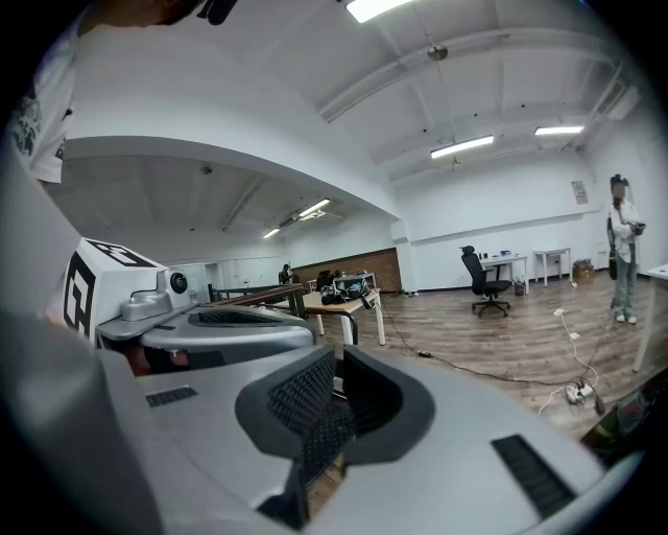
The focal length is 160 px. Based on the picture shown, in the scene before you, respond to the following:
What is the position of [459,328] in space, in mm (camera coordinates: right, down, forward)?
(1806, 911, 1845)

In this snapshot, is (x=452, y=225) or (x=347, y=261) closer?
(x=452, y=225)

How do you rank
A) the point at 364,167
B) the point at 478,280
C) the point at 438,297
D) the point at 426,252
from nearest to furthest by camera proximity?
1. the point at 478,280
2. the point at 364,167
3. the point at 438,297
4. the point at 426,252

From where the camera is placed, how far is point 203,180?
2887 millimetres

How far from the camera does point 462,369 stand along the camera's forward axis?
1.087 metres

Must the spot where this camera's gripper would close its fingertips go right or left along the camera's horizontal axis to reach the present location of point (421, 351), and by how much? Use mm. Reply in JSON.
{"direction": "right", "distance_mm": 1013}

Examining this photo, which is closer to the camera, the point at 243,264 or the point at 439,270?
the point at 439,270

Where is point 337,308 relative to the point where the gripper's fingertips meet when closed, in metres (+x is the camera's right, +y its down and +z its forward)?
(0.028, 0.332, 1.277)

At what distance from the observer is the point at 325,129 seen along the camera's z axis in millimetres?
1988

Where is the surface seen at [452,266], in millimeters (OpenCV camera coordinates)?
(3331, 31, 3876)

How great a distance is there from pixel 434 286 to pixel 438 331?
2.759 metres

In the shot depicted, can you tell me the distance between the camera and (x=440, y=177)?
362.6 cm

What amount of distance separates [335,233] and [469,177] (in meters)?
4.841

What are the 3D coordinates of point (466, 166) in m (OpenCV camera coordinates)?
(3.567, -2.709, 3.125)

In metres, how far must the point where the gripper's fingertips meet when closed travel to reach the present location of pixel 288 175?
1.816

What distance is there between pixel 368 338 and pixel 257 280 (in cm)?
567.1

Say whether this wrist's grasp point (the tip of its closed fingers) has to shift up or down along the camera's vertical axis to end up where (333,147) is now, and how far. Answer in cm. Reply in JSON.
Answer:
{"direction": "up", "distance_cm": 186.2}

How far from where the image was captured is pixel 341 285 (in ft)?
6.094

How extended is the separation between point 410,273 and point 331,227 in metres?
3.503

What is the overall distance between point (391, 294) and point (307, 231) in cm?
446.3

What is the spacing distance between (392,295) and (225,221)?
6.714 m

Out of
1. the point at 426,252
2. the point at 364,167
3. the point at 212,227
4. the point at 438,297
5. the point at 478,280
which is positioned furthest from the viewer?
the point at 212,227

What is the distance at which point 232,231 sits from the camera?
19.697 feet

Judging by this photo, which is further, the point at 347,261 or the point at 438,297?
the point at 347,261

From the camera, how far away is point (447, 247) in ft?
12.795

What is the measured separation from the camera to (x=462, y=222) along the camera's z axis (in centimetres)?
348.8

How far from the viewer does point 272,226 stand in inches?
253.92
